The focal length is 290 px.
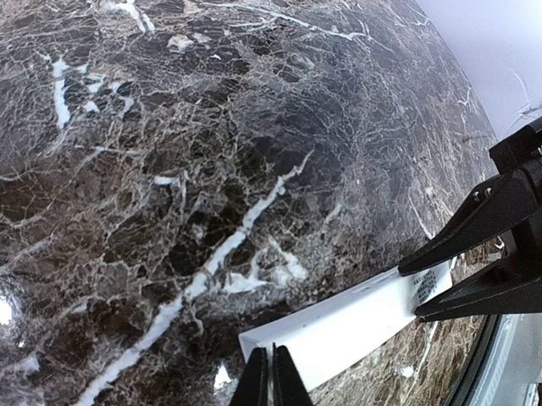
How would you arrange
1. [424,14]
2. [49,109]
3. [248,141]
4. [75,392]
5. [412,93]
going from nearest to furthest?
[75,392]
[49,109]
[248,141]
[412,93]
[424,14]

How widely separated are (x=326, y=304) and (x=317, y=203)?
56 millimetres

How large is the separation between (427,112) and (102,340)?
1.116 feet

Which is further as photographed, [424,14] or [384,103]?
[424,14]

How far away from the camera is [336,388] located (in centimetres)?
13.2

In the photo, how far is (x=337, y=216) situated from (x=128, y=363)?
5.08 inches

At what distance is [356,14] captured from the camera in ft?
0.859

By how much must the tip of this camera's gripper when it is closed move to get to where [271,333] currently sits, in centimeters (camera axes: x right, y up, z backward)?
(0.0, 0.5, -1.0)

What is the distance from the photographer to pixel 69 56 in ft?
0.349

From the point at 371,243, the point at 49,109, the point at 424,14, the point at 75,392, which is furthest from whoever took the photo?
the point at 424,14

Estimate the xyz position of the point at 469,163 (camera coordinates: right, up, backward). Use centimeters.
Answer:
(26.9, 5.3, -31.3)

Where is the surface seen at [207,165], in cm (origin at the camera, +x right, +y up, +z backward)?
(-2.6, 1.8, -13.0)

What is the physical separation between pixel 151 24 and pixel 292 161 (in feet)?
0.371

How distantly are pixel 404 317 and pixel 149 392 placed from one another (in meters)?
0.128

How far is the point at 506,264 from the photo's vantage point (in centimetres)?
12.8

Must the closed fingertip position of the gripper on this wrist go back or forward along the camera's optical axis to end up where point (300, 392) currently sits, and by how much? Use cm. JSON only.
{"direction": "back", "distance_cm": 3.0}

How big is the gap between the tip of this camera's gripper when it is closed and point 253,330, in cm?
1.9

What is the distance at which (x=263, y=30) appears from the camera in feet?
0.578

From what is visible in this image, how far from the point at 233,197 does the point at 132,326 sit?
71 millimetres

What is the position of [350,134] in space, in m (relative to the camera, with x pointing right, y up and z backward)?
(0.059, 0.047, -0.188)

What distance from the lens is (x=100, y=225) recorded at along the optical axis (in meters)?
0.100

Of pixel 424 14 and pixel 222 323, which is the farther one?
pixel 424 14

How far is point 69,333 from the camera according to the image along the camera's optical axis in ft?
0.274

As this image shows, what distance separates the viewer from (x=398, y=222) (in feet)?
0.630

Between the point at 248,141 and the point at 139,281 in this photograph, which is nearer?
the point at 139,281

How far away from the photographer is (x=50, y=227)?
90 millimetres

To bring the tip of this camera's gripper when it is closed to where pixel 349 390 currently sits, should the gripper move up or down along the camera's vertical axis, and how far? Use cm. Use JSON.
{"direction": "down", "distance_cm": 5.1}
